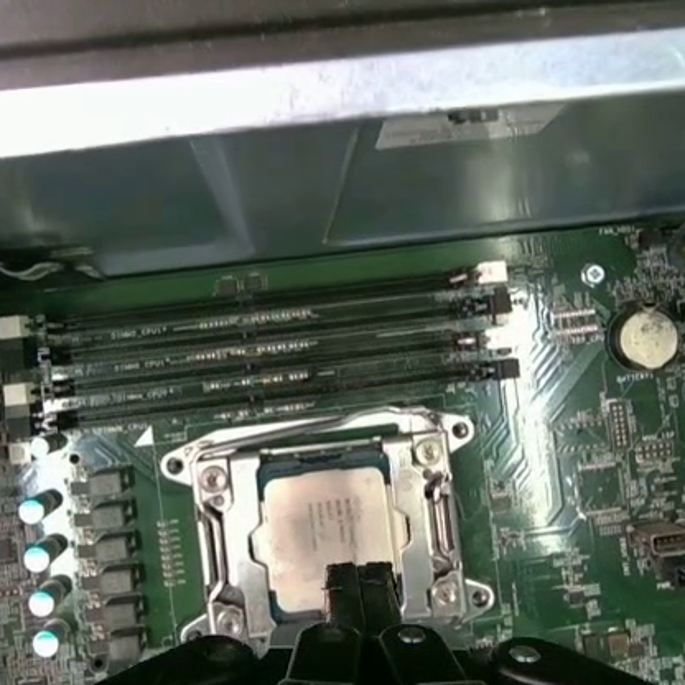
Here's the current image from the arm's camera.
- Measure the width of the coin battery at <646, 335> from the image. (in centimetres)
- 2.3 centimetres
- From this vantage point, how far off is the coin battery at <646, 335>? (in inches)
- 8.6 inches
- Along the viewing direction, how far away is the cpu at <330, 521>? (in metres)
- 0.208 metres
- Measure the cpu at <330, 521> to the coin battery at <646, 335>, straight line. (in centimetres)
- 12.2 centimetres
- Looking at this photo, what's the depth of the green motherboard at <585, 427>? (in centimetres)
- 22.2 centimetres
